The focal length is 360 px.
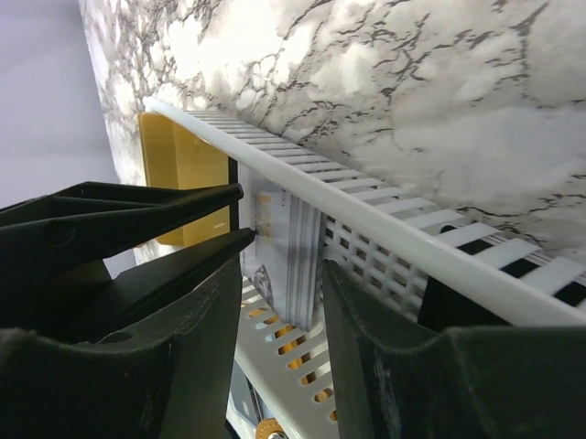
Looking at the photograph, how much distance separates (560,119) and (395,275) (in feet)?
0.205

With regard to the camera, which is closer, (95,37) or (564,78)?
(564,78)

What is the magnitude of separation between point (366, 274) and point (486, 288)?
0.065 metres

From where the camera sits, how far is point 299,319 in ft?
0.564

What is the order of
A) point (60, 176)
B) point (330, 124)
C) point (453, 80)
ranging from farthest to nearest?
point (60, 176), point (330, 124), point (453, 80)

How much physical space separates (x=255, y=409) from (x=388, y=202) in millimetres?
224

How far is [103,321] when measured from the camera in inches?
5.21

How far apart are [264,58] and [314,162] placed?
0.226ft

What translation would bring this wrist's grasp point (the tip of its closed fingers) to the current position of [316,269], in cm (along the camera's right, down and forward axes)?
(1.5, 0.1, 0.4)

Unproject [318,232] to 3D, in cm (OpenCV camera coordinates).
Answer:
(0.9, 0.5, 14.6)

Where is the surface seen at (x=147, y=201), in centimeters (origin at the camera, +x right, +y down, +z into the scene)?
(-7.1, -0.9, 17.1)

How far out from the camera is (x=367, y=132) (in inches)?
4.98

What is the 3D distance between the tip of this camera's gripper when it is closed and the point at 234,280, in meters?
0.026

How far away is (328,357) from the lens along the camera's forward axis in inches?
6.23

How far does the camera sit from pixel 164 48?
281mm

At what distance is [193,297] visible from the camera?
0.102 metres

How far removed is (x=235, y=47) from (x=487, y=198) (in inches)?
5.98

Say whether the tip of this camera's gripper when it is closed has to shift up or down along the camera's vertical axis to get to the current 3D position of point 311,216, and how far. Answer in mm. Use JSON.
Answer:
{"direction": "up", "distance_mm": 22}

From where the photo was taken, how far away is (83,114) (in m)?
0.646

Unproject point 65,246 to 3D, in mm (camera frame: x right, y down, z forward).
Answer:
(-76, 8, 118)

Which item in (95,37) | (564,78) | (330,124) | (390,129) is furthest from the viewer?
(95,37)

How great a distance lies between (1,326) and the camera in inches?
4.58

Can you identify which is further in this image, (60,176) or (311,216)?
(60,176)

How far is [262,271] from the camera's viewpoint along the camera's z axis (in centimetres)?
19.0

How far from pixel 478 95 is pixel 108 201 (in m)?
0.142

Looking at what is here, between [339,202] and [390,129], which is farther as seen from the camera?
[390,129]

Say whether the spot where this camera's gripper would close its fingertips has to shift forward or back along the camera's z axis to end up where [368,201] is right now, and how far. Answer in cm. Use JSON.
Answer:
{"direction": "back", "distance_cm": 4.9}
